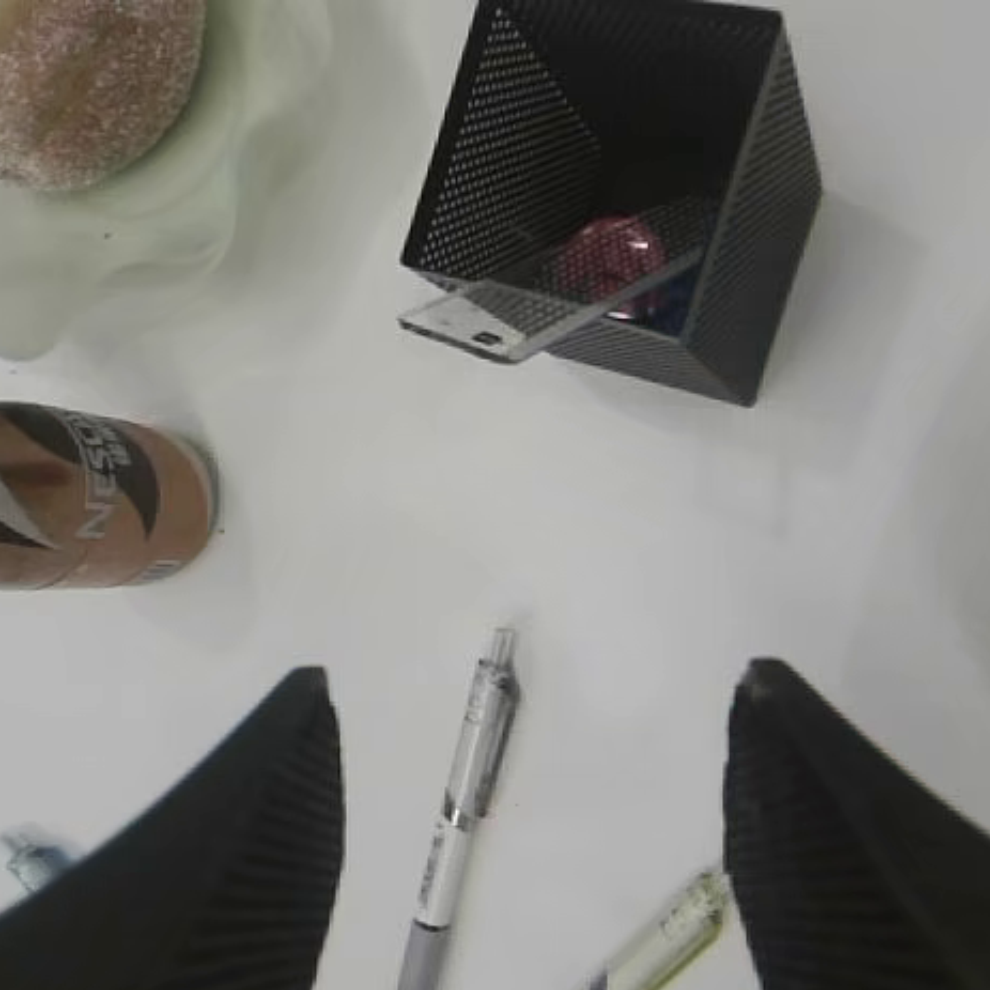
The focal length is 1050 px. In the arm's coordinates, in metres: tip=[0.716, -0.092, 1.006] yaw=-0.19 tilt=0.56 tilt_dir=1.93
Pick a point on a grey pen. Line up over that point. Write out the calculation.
Grey pen: at (458, 822)
Where the gripper would land: (729, 582)
Offset right in the picture: about -0.085 m
Offset up in the picture: about -0.075 m
Picture right, in the arm's axes = (cos(yaw), sin(yaw)) = (cos(-0.19), sin(-0.19)) = (0.982, -0.189)
Picture up, in the arm's axes = (-sin(yaw), cos(yaw)) = (0.189, 0.982)
Move = offset right * picture right + offset up * picture up = -0.085 * (0.982, -0.189) + (-0.075) * (0.189, 0.982) = (-0.098, -0.058) m
Goal = tip + move = (0.716, -0.092) + (-0.098, -0.058) = (0.618, -0.150) m
Distance to move = sqrt((-0.098)^2 + (-0.058)^2) = 0.114 m
Lined up to begin with (within 0.02 m)? 0.114 >= 0.02, so no
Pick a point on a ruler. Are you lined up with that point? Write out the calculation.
Ruler: at (529, 315)
Where the gripper would land: (729, 582)
Offset right in the picture: about -0.026 m
Offset up in the picture: about 0.062 m
Picture right, in the arm's axes = (cos(yaw), sin(yaw)) = (cos(-0.19), sin(-0.19)) = (0.982, -0.189)
Picture up, in the arm's axes = (-sin(yaw), cos(yaw)) = (0.189, 0.982)
Move = offset right * picture right + offset up * picture up = -0.026 * (0.982, -0.189) + 0.062 * (0.189, 0.982) = (-0.014, 0.066) m
Goal = tip + move = (0.716, -0.092) + (-0.014, 0.066) = (0.702, -0.026) m
Distance to move = sqrt((-0.014)^2 + 0.066^2) = 0.067 m
Lined up (within 0.02 m)? 0.067 >= 0.02, so no
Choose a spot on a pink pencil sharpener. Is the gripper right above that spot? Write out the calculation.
Pink pencil sharpener: at (601, 251)
Where the gripper would land: (729, 582)
Offset right in the picture: about -0.032 m
Offset up in the picture: about 0.099 m
Picture right, in the arm's axes = (cos(yaw), sin(yaw)) = (cos(-0.19), sin(-0.19)) = (0.982, -0.189)
Picture up, in the arm's axes = (-sin(yaw), cos(yaw)) = (0.189, 0.982)
Move = offset right * picture right + offset up * picture up = -0.032 * (0.982, -0.189) + 0.099 * (0.189, 0.982) = (-0.013, 0.103) m
Goal = tip + move = (0.716, -0.092) + (-0.013, 0.103) = (0.703, 0.011) m
Distance to move = sqrt((-0.013)^2 + 0.103^2) = 0.104 m
Lined up (within 0.02 m)? 0.104 >= 0.02, so no
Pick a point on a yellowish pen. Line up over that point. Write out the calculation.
Yellowish pen: at (661, 973)
Where the gripper would land: (729, 582)
Offset right in the picture: about -0.021 m
Offset up in the picture: about -0.114 m
Picture right, in the arm's axes = (cos(yaw), sin(yaw)) = (cos(-0.19), sin(-0.19)) = (0.982, -0.189)
Picture up, in the arm's axes = (-sin(yaw), cos(yaw)) = (0.189, 0.982)
Move = offset right * picture right + offset up * picture up = -0.021 * (0.982, -0.189) + (-0.114) * (0.189, 0.982) = (-0.042, -0.108) m
Goal = tip + move = (0.716, -0.092) + (-0.042, -0.108) = (0.674, -0.200) m
Distance to move = sqrt((-0.042)^2 + (-0.108)^2) = 0.116 m
Lined up to begin with (within 0.02 m)? 0.116 >= 0.02, so no
